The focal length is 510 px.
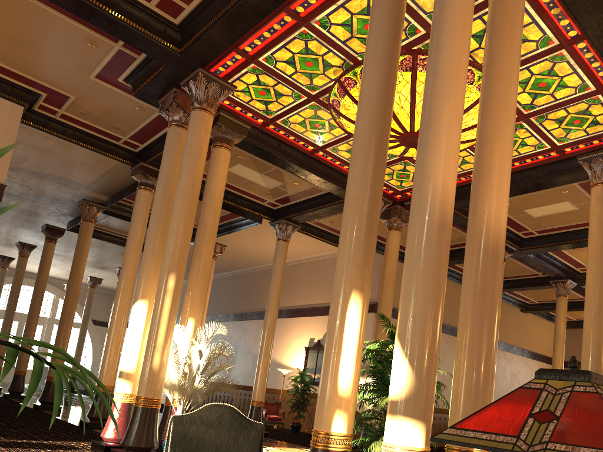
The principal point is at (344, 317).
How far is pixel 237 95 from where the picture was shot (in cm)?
892

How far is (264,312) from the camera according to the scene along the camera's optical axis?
2050cm

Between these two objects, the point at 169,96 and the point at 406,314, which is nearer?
the point at 406,314

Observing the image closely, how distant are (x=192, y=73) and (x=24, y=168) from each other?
864 cm

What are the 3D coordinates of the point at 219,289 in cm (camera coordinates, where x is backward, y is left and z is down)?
(-2358, 563, -129)

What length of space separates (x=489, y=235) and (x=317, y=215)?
9.34m

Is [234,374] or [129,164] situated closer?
[129,164]

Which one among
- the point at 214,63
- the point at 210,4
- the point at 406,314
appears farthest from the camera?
the point at 214,63

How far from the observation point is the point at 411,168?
426 inches

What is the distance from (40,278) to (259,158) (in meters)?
11.0

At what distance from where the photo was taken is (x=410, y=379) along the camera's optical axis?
12.4 feet

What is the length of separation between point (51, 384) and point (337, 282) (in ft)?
40.1

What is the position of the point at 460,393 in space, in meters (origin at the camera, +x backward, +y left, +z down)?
(-4.38, -1.03, 0.65)

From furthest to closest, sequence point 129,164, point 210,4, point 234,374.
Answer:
point 234,374
point 129,164
point 210,4

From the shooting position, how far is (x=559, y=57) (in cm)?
707

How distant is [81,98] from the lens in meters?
9.66

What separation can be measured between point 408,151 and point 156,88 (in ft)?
14.4

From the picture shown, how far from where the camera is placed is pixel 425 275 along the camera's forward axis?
154 inches

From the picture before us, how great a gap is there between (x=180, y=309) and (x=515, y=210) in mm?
18673

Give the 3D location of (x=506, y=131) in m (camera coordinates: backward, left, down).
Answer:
(-4.73, -1.49, -1.72)

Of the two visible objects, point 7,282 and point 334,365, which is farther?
point 7,282

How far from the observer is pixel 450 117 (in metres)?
4.13

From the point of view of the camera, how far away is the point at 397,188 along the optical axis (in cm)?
1191
